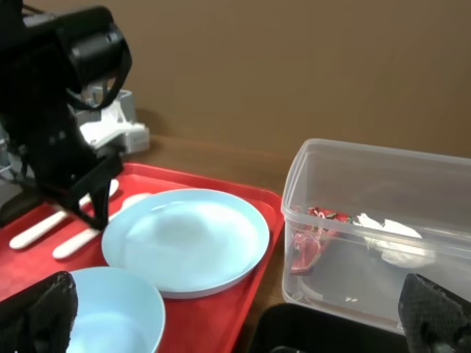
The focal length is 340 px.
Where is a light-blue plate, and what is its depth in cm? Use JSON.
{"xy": [186, 239], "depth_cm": 39.5}
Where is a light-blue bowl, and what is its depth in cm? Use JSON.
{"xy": [120, 321], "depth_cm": 28.4}
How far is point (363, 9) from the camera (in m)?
0.502
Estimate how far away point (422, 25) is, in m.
0.487
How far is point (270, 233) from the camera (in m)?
0.409
